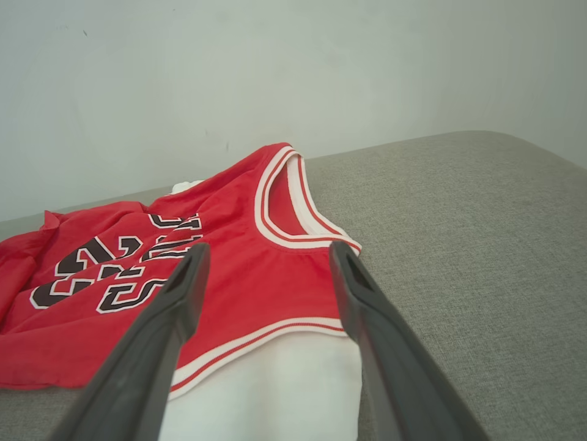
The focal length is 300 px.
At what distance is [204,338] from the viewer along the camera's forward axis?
7.71 inches

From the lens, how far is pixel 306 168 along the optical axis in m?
0.409

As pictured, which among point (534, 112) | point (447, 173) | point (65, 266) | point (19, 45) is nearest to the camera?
point (65, 266)

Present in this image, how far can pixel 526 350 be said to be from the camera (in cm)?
16.9

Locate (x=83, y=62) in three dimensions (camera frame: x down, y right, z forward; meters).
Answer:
(-0.277, -0.367, 0.493)

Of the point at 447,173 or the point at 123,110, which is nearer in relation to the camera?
the point at 447,173

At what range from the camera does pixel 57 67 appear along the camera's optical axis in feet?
1.620

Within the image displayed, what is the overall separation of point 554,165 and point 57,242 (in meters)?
0.548

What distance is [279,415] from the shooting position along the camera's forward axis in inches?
6.28

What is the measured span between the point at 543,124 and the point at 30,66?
0.975m

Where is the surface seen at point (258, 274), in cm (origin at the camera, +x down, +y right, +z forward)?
(4.2, -2.7, 23.6)

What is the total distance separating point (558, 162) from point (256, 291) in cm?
36.5

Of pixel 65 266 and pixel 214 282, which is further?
pixel 65 266

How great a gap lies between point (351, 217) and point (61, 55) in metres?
0.573

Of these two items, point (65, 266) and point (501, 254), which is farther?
point (65, 266)

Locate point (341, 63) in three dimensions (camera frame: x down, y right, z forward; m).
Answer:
(-0.274, 0.084, 0.523)

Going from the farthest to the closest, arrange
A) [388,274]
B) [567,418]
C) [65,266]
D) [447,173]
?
[447,173] → [65,266] → [388,274] → [567,418]

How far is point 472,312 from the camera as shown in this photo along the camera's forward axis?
19.2 centimetres

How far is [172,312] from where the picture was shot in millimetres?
75

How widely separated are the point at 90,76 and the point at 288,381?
1.972ft

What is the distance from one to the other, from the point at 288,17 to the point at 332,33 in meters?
0.078

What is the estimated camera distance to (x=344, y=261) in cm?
9.7

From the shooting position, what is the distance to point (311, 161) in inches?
17.18
